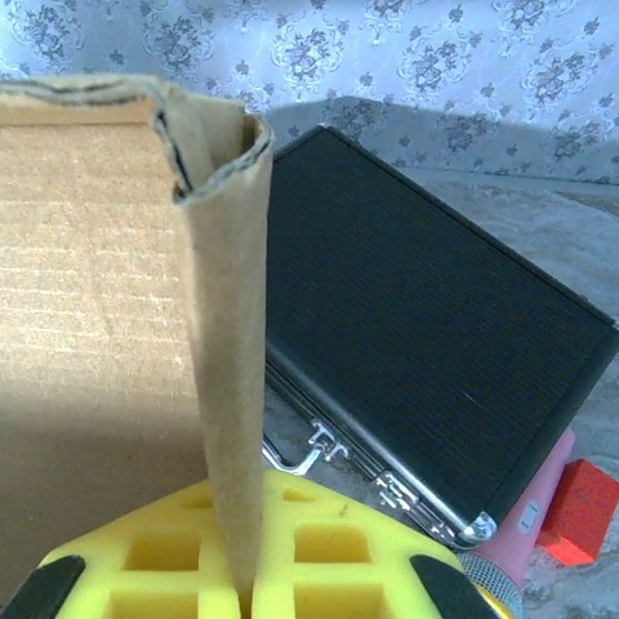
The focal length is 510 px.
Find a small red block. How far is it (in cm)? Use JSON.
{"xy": [580, 510], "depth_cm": 31.9}
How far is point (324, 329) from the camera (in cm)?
33.7
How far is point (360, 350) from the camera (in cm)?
33.0
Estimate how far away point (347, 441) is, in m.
0.322
